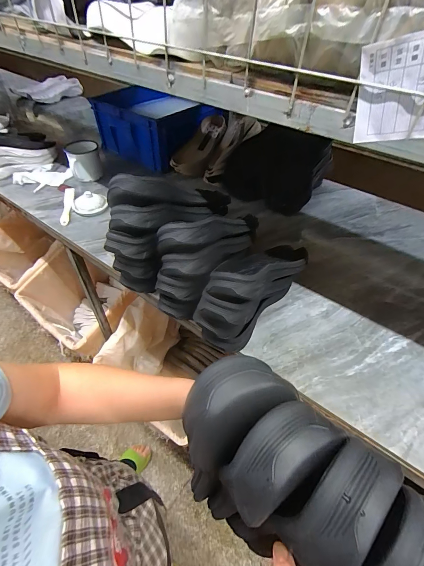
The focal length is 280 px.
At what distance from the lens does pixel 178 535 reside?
1.008 m

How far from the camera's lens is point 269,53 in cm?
34.1

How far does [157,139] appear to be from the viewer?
3.285 feet

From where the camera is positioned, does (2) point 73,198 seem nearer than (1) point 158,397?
No

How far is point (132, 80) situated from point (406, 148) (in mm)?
429

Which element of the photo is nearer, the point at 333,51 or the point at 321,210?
the point at 333,51

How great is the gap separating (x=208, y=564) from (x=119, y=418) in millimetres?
1028

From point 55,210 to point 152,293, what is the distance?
0.471m

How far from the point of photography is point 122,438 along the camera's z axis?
4.149 ft

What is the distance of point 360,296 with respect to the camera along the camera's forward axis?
2.152ft

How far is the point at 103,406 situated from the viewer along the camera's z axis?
0.355 m

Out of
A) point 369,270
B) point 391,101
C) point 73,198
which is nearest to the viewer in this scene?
point 391,101

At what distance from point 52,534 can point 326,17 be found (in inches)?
20.15

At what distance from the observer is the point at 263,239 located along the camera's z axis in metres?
0.792

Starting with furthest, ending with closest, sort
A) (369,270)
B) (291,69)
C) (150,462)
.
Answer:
(150,462) > (369,270) > (291,69)

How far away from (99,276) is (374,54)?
5.016 ft

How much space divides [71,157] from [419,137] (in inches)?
37.22

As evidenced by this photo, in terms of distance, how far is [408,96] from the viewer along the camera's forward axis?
28.8 cm

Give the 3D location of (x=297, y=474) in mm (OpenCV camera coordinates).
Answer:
(53, 120, 165)

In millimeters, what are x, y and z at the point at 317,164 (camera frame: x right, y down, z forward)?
(323, -357, 897)

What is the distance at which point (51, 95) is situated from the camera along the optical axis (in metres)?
1.535

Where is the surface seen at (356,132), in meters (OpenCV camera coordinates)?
(0.162, -0.166, 0.332)

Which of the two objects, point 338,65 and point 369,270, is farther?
point 369,270
